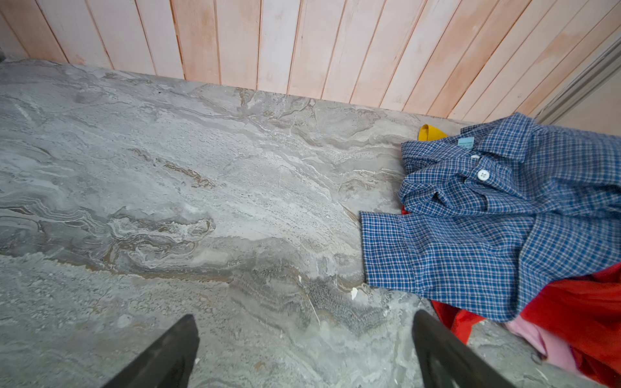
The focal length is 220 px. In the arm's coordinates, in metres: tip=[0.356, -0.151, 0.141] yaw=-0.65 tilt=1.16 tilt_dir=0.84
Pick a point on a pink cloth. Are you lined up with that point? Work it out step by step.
Pink cloth: pixel (555, 349)
Where the gripper would land if it went straight down: (273, 359)
Error right in the image: about 0.300 m
Error up in the image: about 0.009 m
Image right, in the arm's axes = (cos(yaw), sin(yaw)) = (cos(-0.65), sin(-0.65)) = (0.796, -0.605)
Image up, in the arm's axes = (-sin(yaw), cos(yaw)) = (0.605, 0.796)
Move = error right * image right + error up * image up = 0.300 * (0.796, -0.605) + 0.009 * (0.605, 0.796) = (0.244, -0.174) m
Goal = tip + move = (0.356, -0.151) + (0.244, -0.174) = (0.600, -0.325) m
Distance to move = sqrt(0.244^2 + (-0.174)^2) = 0.300 m
Lined up (within 0.02 m)? 0.300 >= 0.02, so no
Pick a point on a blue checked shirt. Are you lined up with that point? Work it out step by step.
Blue checked shirt: pixel (512, 224)
Where the gripper would land if it went straight down: (273, 359)
Error right in the image: about 0.258 m
Error up in the image: about 0.117 m
Image right, in the arm's axes = (cos(yaw), sin(yaw)) = (cos(-0.65), sin(-0.65)) = (0.796, -0.605)
Image up, in the arm's axes = (-sin(yaw), cos(yaw)) = (0.605, 0.796)
Move = error right * image right + error up * image up = 0.258 * (0.796, -0.605) + 0.117 * (0.605, 0.796) = (0.276, -0.063) m
Goal = tip + move = (0.356, -0.151) + (0.276, -0.063) = (0.632, -0.214) m
Distance to move = sqrt(0.276^2 + (-0.063)^2) = 0.283 m
Lined up (within 0.02 m)? 0.283 >= 0.02, so no
